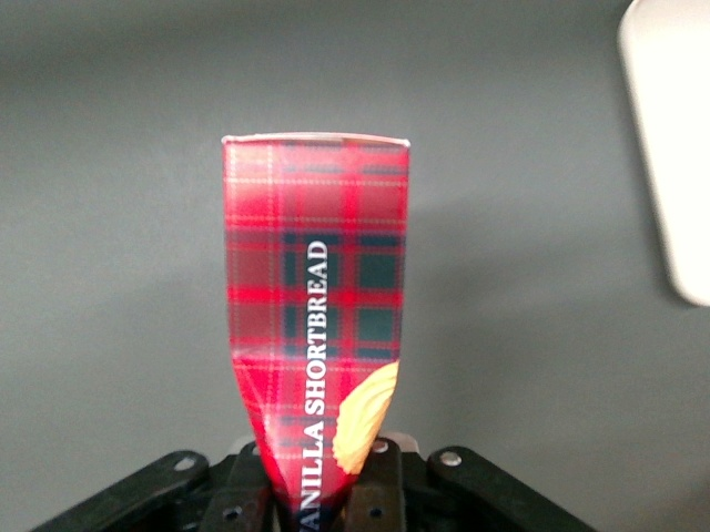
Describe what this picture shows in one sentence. A black robotic gripper holds a red tartan package of vanilla shortbread in front of a plain grey surface, with part of a white object at the upper right.
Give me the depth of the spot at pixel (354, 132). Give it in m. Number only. 0.359
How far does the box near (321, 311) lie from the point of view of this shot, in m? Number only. 0.093
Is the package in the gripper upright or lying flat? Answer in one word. Upright
